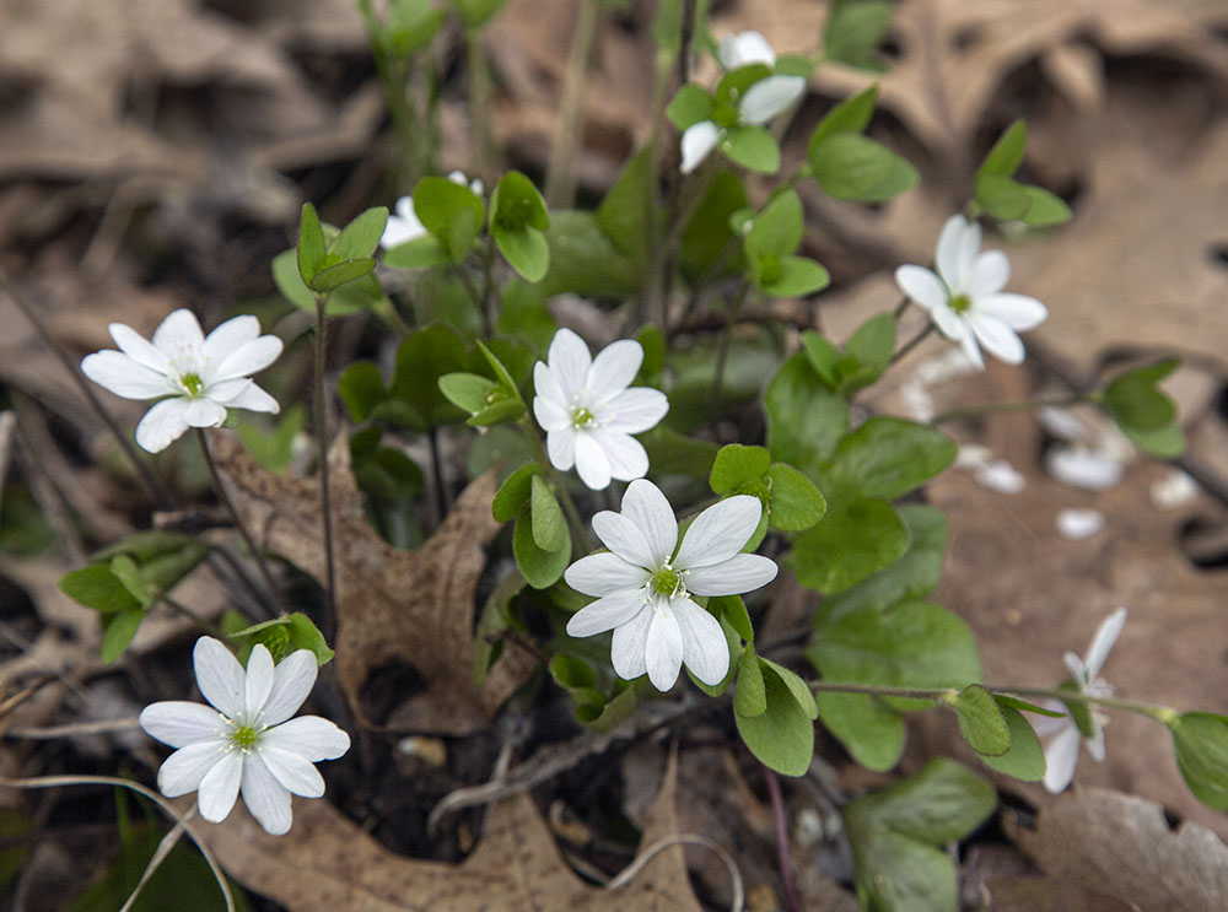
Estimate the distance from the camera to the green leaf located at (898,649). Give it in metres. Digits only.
0.17

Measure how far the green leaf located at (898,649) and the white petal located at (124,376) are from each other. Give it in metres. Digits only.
0.10

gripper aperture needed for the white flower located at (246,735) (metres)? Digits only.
0.02

